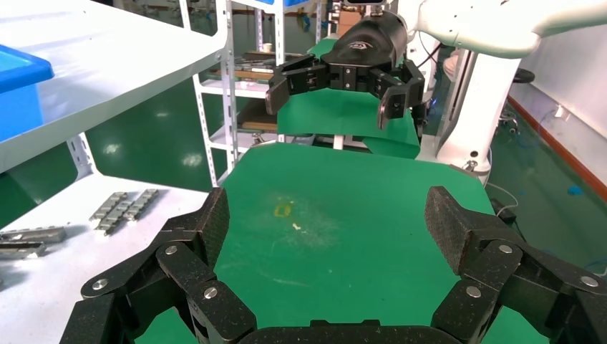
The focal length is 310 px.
[request] Report the depth value at the spot at 539,207. I need it in cm. Round it. Answer in a sentence.
[reply] The camera is 224 centimetres from the spot at 539,207.
[request] Between the spot at 419,283 and the spot at 507,203, how far is it? I need it in cm. Round it. Tell me briefly.
[reply] 218 centimetres
[request] how far away is the spot at 132,99 from the camera in this shot
I need it in cm. Round it. Answer in a sentence.
[reply] Its depth is about 40 centimetres.
[request] Is the spot at 419,283 out past 20 centimetres from the camera?
[reply] Yes
[request] Give me the range from the camera to the spot at 507,203. I need it in cm. Round it. Answer in a sentence.
[reply] I'd say 226 centimetres.
[request] Estimate depth: the spot at 449,131. I need it in cm. Round it. Answer in a sentence.
[reply] The depth is 186 centimetres.
[request] Distance from the spot at 449,131 to the spot at 132,99? I need it in cm. Round it. Tell me briefly.
[reply] Estimated: 183 centimetres.
